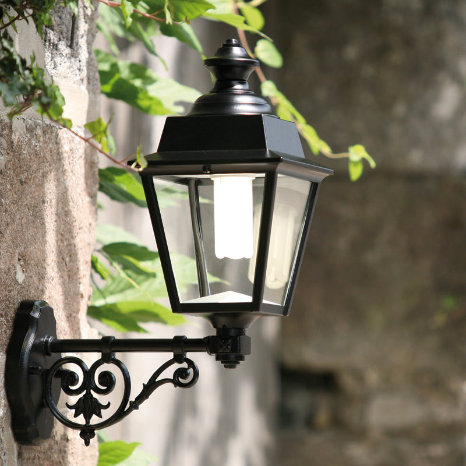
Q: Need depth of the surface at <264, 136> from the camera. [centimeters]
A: 112.1 cm
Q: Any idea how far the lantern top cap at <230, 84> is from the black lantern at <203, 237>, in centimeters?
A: 19.7 cm
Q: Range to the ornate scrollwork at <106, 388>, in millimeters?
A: 1223 mm
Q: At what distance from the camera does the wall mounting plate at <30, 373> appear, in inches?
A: 46.2 in
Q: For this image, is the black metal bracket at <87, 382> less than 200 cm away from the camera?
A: yep
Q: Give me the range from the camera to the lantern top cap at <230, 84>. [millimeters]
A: 1199 mm
